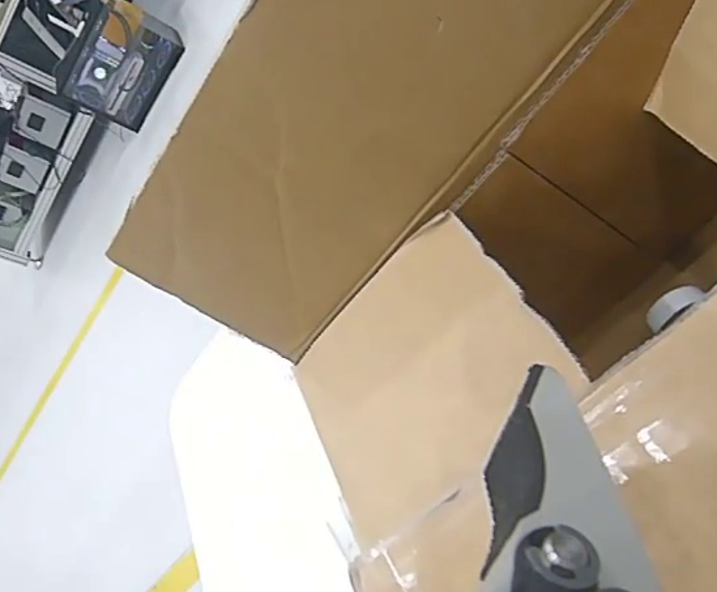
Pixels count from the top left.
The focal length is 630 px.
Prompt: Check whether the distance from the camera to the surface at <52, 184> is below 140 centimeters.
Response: no

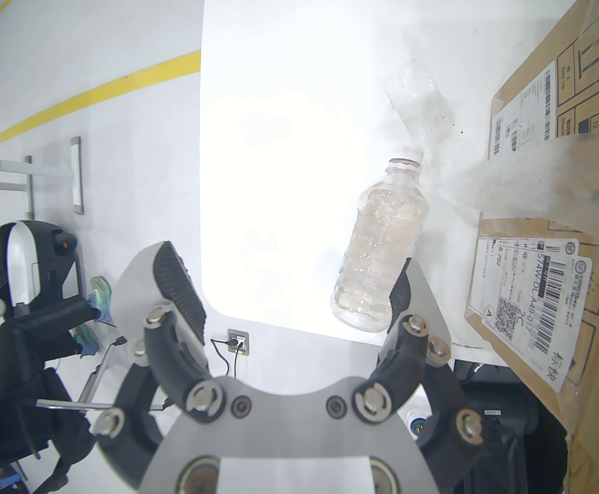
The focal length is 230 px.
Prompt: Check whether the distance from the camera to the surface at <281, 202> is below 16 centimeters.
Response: no

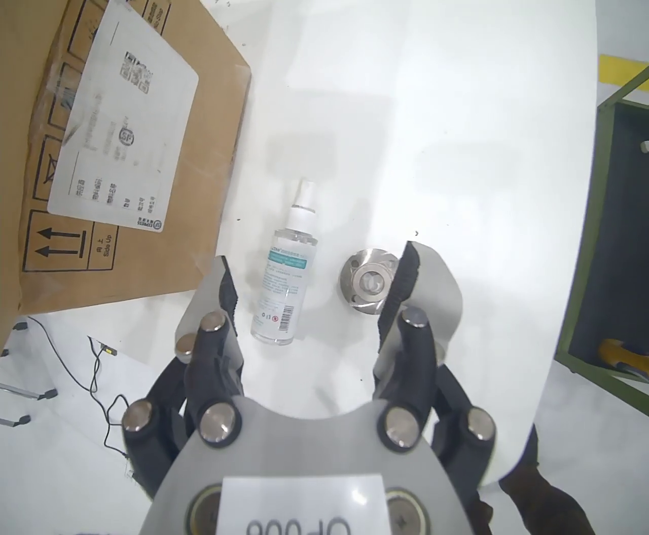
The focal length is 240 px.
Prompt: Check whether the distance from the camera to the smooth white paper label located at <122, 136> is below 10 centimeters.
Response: no

